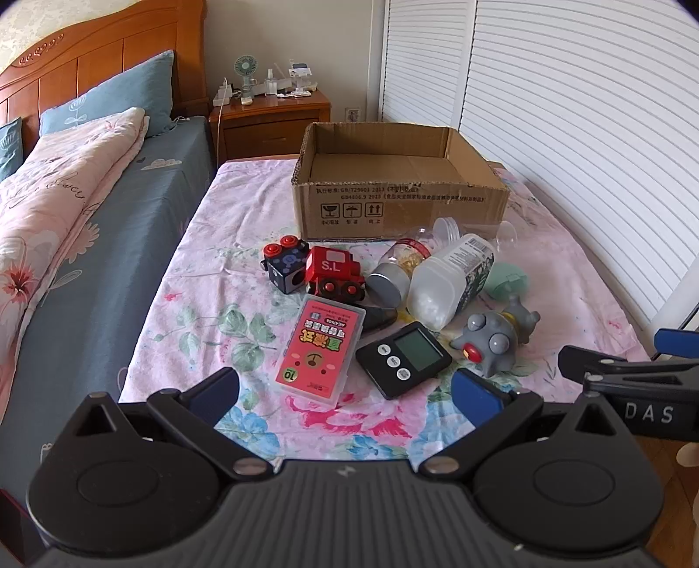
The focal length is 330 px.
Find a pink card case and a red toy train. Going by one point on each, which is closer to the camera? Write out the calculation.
Pink card case: at (321, 354), depth ≈ 25.1 cm
Red toy train: at (334, 273), depth ≈ 28.9 cm
Comparison: 25.1 < 28.9
Closer: pink card case
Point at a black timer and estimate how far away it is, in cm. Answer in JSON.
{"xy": [402, 358], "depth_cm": 26.0}
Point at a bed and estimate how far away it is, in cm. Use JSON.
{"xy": [88, 210], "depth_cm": 58.8}
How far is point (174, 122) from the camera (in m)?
1.01
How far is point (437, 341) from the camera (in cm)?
27.3
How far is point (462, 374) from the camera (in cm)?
12.6
